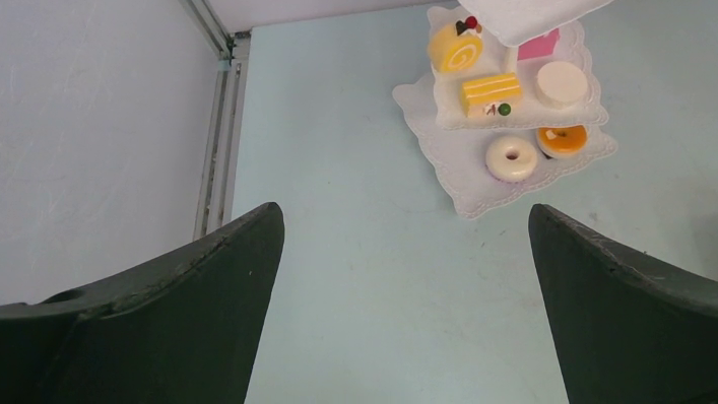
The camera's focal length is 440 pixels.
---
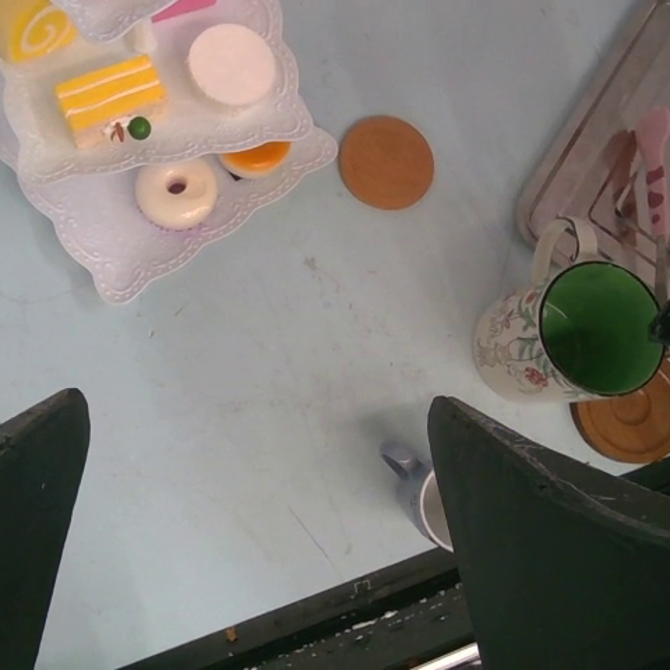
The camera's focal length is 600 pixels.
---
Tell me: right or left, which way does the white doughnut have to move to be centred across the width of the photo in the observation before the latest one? left
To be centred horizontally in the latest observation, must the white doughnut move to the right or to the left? right
